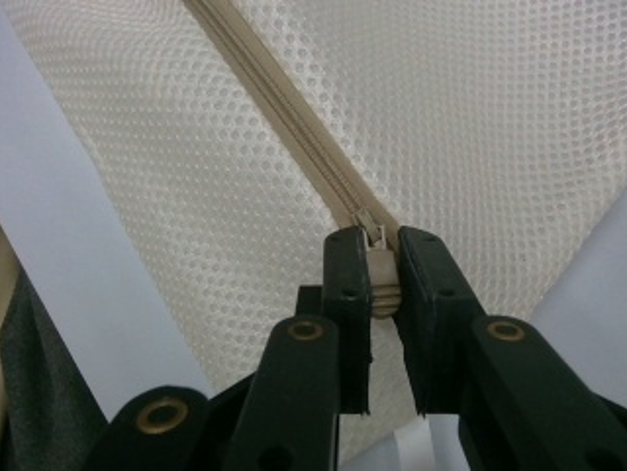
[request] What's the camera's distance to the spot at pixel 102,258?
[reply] 6.8 inches
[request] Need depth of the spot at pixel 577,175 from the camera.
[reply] 5.2 inches
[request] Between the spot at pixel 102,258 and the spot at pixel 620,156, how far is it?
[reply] 7.5 inches
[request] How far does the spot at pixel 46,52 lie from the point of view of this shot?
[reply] 6.3 inches
